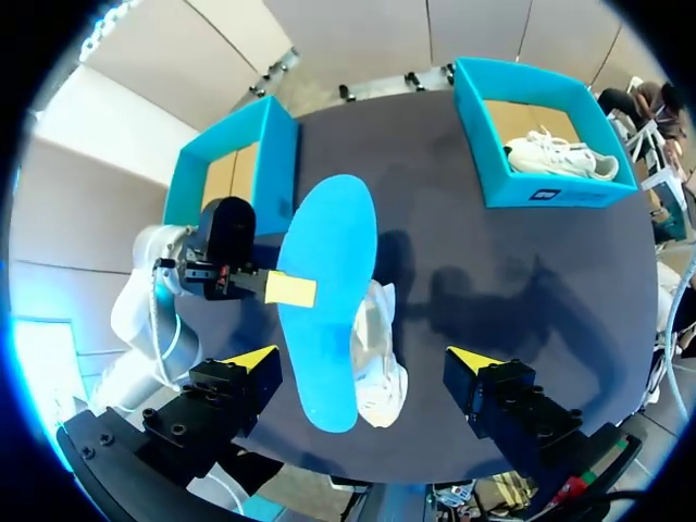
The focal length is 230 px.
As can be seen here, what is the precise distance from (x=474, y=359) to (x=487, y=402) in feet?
0.087

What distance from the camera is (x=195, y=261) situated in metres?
0.172

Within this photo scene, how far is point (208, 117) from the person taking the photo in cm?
141.7

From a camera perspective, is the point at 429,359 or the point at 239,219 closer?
the point at 239,219

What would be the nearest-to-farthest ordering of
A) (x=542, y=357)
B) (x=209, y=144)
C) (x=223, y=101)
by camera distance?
(x=542, y=357), (x=209, y=144), (x=223, y=101)

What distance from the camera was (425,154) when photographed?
428mm

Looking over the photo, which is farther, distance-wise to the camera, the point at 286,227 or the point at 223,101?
the point at 223,101

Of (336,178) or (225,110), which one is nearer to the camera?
(336,178)

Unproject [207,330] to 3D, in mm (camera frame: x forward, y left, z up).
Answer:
(539, 456, -182)

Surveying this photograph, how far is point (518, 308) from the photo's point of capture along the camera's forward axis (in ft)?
1.189

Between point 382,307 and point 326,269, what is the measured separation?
0.576ft

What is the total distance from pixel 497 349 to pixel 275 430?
569 mm

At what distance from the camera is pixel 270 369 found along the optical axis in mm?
92

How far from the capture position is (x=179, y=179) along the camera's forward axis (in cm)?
47.6

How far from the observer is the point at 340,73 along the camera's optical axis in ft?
3.942

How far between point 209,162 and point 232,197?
1.941 feet

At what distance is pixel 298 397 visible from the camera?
1.487 ft

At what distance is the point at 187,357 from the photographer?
10.55 inches

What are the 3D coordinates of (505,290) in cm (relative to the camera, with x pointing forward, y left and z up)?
(37.3, -26.8, -4.4)

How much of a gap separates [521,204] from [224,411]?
1.633ft

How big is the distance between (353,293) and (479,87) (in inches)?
21.82

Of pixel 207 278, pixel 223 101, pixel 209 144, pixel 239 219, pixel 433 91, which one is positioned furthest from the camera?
pixel 223 101

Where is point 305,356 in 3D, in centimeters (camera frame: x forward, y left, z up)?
(19.0, 5.2, -7.9)
